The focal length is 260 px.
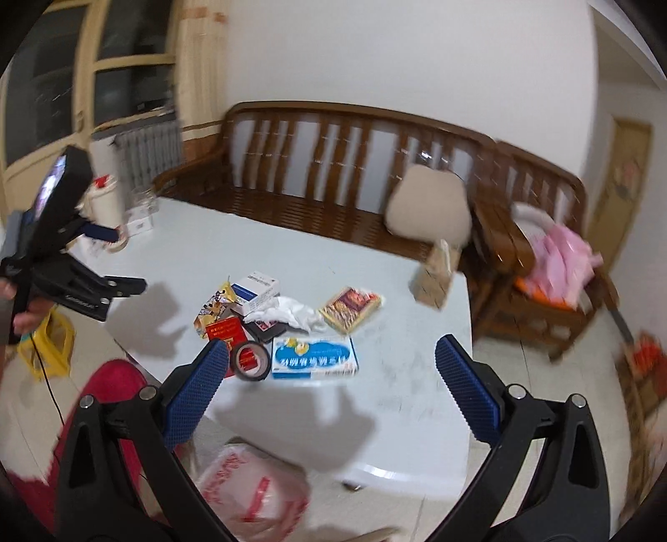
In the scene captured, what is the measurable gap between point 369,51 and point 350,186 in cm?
80.9

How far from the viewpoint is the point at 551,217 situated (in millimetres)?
1031

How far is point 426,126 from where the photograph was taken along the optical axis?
3.656 ft

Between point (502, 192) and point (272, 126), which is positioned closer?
point (502, 192)

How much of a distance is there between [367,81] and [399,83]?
181 millimetres

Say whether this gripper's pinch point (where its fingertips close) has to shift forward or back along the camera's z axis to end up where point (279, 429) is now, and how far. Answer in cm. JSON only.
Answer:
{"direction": "forward", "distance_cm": 12.3}

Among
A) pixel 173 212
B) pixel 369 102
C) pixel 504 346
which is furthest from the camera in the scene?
pixel 369 102

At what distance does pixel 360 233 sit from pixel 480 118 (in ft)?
3.022

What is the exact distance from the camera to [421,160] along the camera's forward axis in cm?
120.8

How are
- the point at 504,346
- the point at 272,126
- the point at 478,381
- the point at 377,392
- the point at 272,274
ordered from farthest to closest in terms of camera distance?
the point at 272,126 → the point at 504,346 → the point at 272,274 → the point at 377,392 → the point at 478,381

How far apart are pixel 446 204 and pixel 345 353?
99.0 cm

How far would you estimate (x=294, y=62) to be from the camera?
115.3 centimetres

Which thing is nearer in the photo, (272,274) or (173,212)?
(272,274)

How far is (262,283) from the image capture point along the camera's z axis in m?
0.392

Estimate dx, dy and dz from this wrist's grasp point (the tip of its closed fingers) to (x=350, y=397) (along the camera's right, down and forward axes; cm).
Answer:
(2.0, 12.8, 16.7)

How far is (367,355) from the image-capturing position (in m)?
0.355

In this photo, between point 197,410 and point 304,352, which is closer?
point 197,410

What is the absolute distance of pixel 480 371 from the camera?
7.8cm

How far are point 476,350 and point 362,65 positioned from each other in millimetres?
1561

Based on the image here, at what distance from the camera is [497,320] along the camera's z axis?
3.061 ft

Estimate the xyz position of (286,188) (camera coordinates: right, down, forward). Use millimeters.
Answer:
(-296, -496, 1534)

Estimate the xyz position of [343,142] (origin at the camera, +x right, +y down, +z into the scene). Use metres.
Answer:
(0.051, -0.694, 1.299)

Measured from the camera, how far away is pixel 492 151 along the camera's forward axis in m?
1.016

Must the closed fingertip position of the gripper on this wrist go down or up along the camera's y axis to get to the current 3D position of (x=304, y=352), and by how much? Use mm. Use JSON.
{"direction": "down", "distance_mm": 75}

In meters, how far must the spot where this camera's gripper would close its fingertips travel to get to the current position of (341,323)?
0.250

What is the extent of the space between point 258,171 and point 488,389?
164.9 cm

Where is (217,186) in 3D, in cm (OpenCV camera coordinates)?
(-78.4, -55.3, 154.7)
